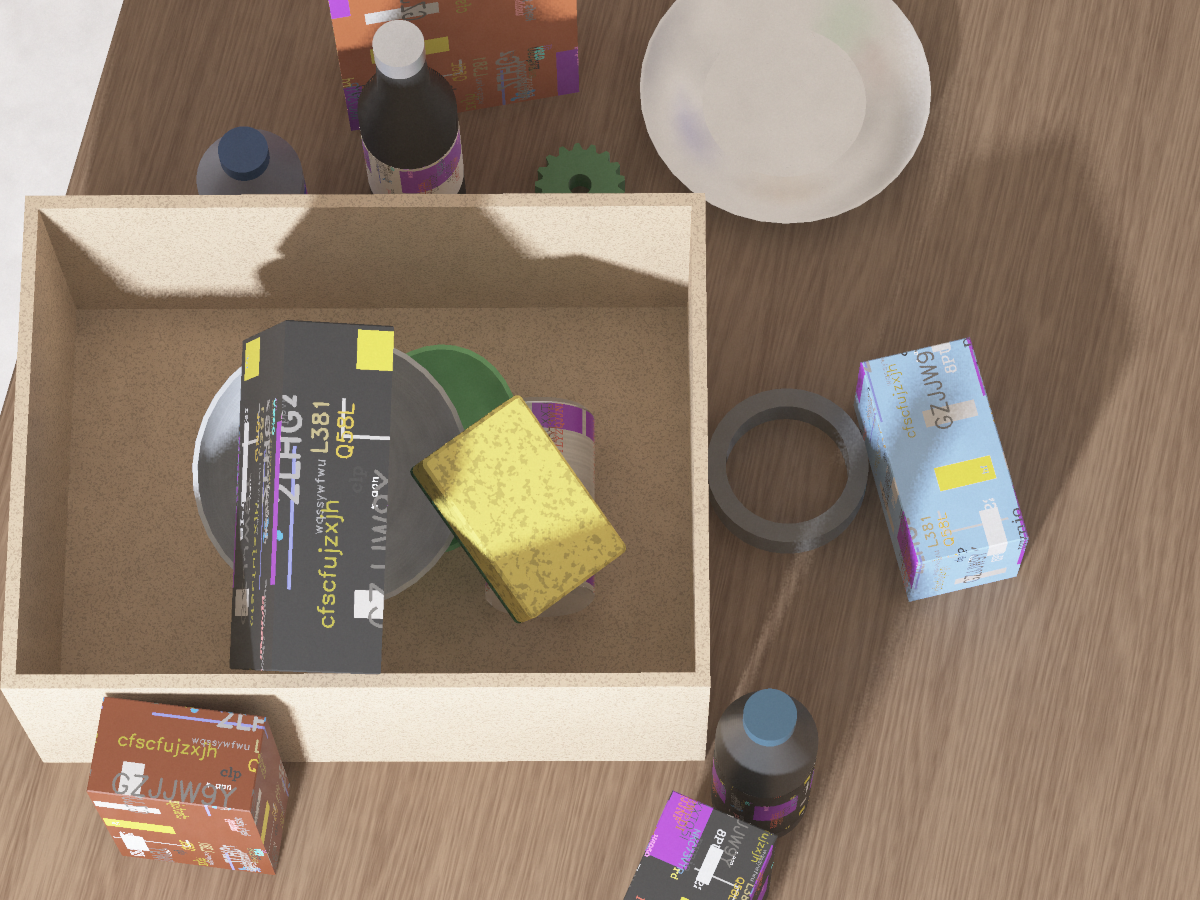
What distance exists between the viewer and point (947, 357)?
235.0 centimetres

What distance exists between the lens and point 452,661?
2.370 m

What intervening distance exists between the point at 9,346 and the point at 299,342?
3.976 feet

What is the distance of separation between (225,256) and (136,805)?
35.8 cm

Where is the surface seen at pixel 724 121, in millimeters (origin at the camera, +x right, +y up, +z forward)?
(79, 209, 2483)

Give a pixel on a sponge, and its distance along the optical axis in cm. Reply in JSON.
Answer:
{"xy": [518, 510], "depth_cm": 226.6}

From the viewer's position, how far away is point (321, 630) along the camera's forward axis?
7.057 ft

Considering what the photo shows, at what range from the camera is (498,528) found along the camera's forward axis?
2262 mm

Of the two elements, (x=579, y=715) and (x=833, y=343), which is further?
(x=833, y=343)

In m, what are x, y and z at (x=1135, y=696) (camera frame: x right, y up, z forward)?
(0.325, -0.150, 2.363)

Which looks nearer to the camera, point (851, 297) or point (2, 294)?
point (851, 297)

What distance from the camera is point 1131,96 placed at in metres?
2.490

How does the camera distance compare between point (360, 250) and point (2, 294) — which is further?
point (2, 294)

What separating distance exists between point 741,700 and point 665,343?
30.2 cm

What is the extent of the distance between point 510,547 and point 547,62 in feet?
1.148

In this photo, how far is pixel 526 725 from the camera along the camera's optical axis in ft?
7.456

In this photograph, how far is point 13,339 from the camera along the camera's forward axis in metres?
3.321

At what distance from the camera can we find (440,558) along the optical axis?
2.392 meters
